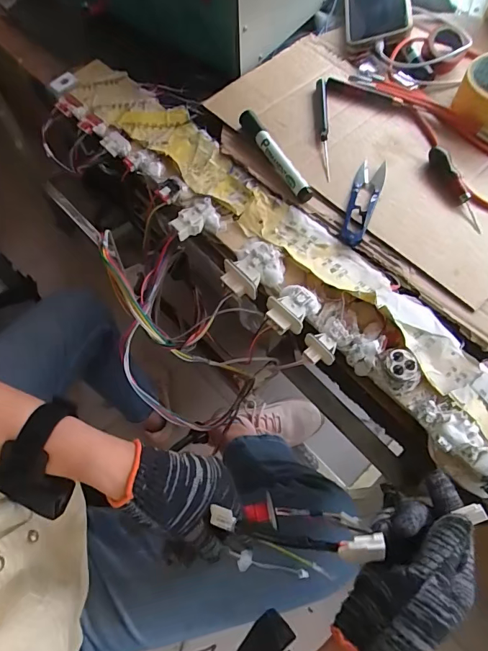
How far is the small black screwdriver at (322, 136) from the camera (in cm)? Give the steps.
Edges: (323, 77), (326, 180)
Physical span across the view ≈ 12.0 cm
Span in the image = √((326 - 323)² + (180 - 77)²) = 103 px
Focal length ≈ 410 px
Distance = focal length × physical span / span in the image = 410 × 12.0 / 103 = 47.8 cm
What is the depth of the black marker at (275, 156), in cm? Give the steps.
Edges: (241, 114), (308, 200)
Physical span across the view ≈ 12.1 cm
Span in the image = √((308 - 241)² + (200 - 114)²) = 109 px
Distance = focal length × physical span / span in the image = 410 × 12.1 / 109 = 45.5 cm
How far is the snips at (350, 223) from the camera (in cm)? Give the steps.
Edges: (382, 162), (354, 247)
Physical span across the view ≈ 9.5 cm
Span in the image = √((382 - 354)² + (247 - 162)²) = 89 px
Distance = focal length × physical span / span in the image = 410 × 9.5 / 89 = 43.8 cm
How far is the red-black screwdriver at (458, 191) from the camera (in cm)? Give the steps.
Edges: (431, 147), (479, 233)
Physical span across the view ≈ 10.7 cm
Span in the image = √((479 - 431)² + (233 - 147)²) = 98 px
Distance = focal length × physical span / span in the image = 410 × 10.7 / 98 = 44.8 cm
